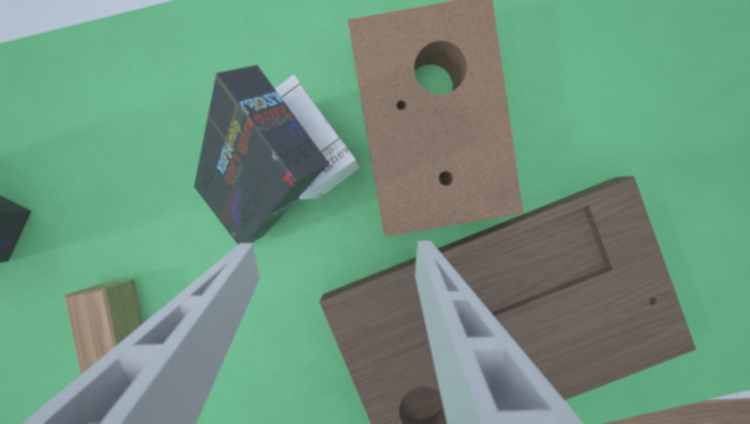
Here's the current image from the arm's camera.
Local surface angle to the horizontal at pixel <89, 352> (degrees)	0
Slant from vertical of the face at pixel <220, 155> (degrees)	42
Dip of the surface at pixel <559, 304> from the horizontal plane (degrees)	0
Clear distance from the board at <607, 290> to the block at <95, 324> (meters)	0.12
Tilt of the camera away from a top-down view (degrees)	3
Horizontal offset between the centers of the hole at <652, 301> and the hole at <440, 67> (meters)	0.19
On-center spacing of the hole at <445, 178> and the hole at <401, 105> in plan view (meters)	0.05
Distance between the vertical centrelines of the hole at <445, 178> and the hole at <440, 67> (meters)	0.06
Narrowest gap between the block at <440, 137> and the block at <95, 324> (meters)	0.16
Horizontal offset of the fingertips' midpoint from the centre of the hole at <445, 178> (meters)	0.06
